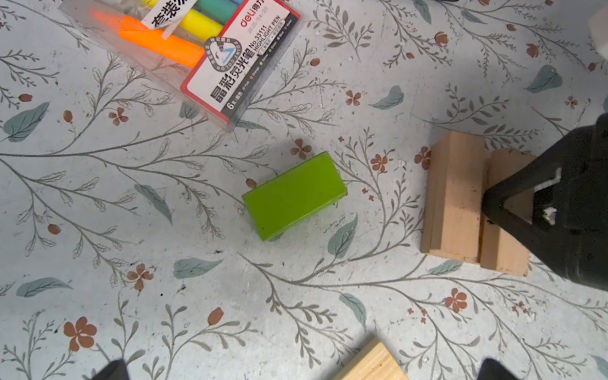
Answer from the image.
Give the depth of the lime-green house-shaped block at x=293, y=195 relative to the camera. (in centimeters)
Its depth is about 21.7 cm.

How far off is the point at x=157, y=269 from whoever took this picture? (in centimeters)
I'd say 23.0 cm.

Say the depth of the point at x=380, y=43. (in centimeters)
Roughly 27.2 cm from the viewpoint.

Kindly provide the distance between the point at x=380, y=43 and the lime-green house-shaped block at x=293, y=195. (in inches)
Best guess: 5.5 in.

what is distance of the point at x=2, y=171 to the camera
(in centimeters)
Roughly 22.9 cm from the viewpoint.

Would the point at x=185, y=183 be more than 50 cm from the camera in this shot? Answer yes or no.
no

